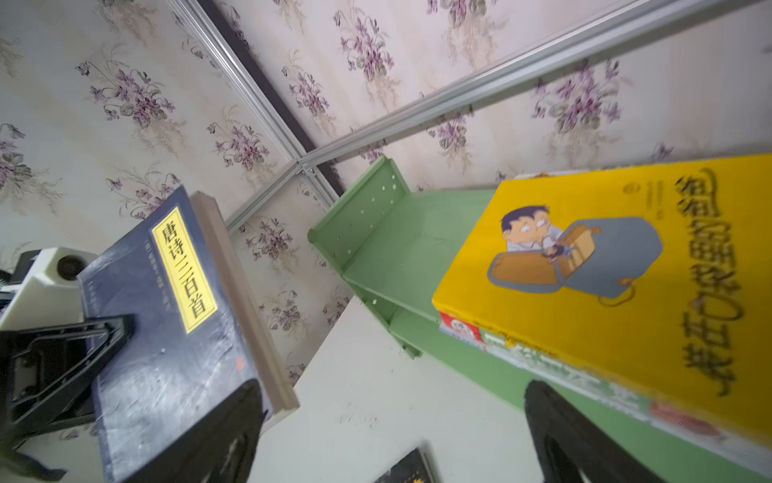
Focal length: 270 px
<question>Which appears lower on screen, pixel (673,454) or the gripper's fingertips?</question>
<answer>pixel (673,454)</answer>
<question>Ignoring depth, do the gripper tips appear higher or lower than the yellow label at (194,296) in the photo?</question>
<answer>lower</answer>
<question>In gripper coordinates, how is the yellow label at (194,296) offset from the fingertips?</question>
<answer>left: 0.154 m, then down: 0.043 m, then forward: 0.108 m</answer>
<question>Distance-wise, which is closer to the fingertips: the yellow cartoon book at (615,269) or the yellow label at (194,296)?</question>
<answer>yellow cartoon book</answer>
